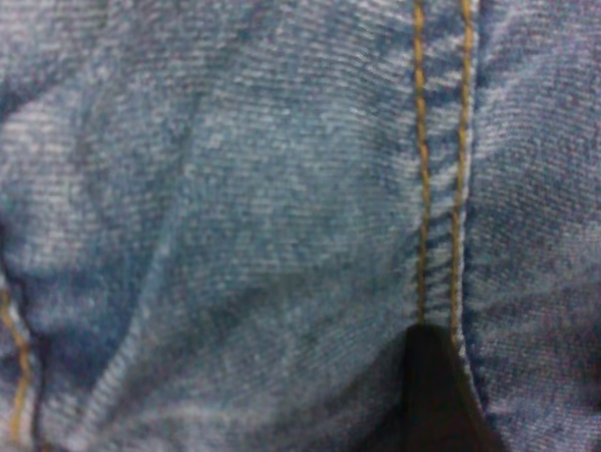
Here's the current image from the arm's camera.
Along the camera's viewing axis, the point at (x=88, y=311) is 9.3 cm out.
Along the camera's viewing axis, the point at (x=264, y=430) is 10.2 cm out.
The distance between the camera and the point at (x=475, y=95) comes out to 10.6 cm.
